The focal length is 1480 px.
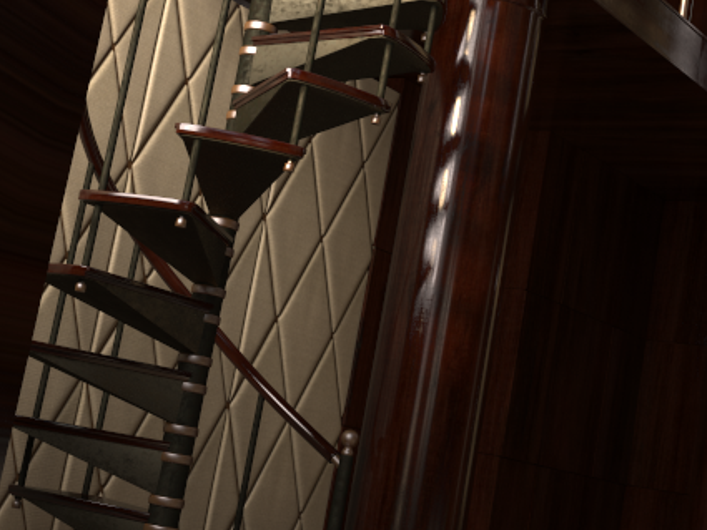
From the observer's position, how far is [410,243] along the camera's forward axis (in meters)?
3.88

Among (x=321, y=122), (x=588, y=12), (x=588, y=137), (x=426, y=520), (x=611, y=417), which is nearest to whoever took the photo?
(x=321, y=122)

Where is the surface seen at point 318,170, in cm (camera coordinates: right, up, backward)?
(-11, 31, -477)

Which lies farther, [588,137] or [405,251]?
[588,137]

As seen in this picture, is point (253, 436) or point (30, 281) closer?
point (30, 281)

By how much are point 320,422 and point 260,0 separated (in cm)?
170

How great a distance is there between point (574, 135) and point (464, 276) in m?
1.85

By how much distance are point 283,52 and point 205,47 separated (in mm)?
806

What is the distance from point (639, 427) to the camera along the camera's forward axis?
243 inches

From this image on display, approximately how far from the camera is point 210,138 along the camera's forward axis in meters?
3.17

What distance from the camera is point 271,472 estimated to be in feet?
15.3

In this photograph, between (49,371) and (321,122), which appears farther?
(49,371)

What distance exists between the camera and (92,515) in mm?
3560

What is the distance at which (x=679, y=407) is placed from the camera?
240 inches

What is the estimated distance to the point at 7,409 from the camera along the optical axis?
224 cm

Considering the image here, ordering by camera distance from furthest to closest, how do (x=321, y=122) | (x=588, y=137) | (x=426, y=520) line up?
1. (x=588, y=137)
2. (x=426, y=520)
3. (x=321, y=122)

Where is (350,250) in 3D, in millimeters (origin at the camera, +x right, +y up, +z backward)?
(-11, 52, -4938)

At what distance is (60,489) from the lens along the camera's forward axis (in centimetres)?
399

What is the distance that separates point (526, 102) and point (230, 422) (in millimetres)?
1367

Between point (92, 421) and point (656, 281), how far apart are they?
300 centimetres

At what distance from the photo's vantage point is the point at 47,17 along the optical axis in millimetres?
2241

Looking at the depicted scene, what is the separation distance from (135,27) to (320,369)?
1.83 metres

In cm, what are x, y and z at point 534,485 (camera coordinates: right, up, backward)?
(67, -82, -553)
